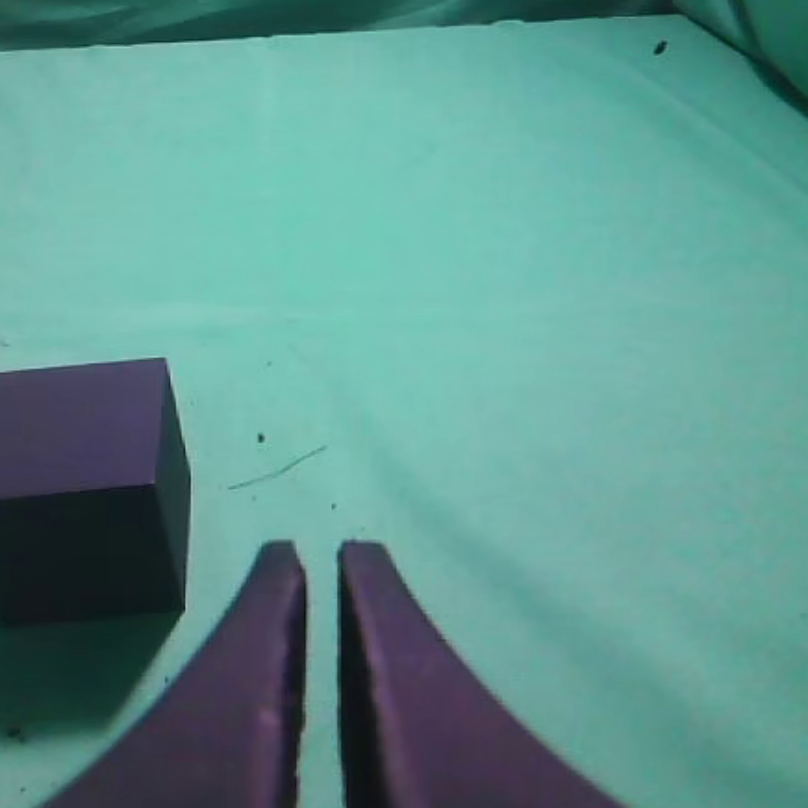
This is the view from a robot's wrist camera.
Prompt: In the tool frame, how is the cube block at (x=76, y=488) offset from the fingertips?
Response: left by 60 millimetres, down by 61 millimetres, forward by 105 millimetres

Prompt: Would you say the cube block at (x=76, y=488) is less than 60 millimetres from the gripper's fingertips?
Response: no

